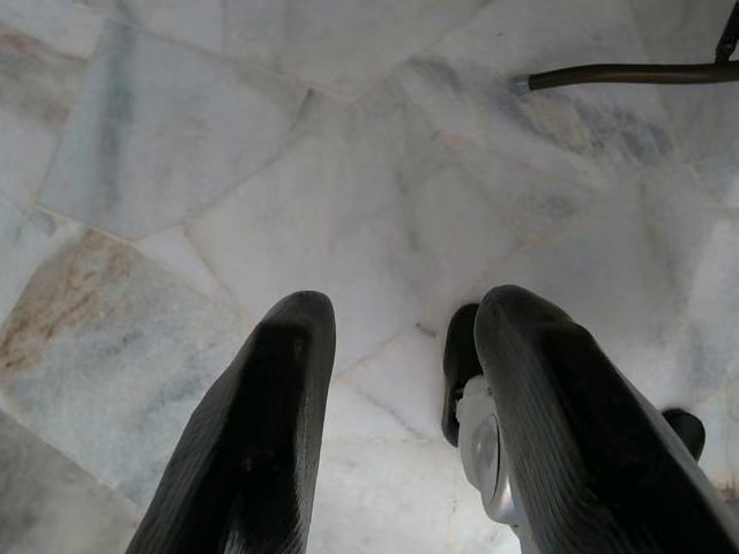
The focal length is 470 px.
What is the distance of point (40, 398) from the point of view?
725 mm

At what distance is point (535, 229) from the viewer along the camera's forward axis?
2.237ft

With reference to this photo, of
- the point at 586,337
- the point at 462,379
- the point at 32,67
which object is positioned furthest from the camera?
the point at 32,67

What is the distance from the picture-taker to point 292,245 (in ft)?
2.31

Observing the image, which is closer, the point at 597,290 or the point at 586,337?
the point at 586,337

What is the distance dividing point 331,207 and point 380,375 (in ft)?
0.84

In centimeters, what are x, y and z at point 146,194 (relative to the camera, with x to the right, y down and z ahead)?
(-35.0, -12.7, 72.8)

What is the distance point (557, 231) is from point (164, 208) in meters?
0.59

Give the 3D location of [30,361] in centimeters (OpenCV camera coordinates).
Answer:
(-53.0, 13.1, 72.9)

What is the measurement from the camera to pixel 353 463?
683mm

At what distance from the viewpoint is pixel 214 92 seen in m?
0.73

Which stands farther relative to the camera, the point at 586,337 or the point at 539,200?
the point at 539,200

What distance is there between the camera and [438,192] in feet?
2.27

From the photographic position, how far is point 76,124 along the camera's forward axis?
747 millimetres

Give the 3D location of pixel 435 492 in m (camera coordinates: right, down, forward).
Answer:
(0.089, 0.308, 0.675)

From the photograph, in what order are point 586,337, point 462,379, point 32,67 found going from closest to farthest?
point 586,337
point 462,379
point 32,67

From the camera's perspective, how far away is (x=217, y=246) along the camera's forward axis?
713mm

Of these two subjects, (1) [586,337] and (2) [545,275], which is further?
(2) [545,275]

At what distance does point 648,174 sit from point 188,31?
730mm

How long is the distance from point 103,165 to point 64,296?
8.33 inches

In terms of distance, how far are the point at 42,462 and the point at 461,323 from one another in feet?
2.19

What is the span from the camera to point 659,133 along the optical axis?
0.68 meters

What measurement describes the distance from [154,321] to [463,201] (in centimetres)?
49.6
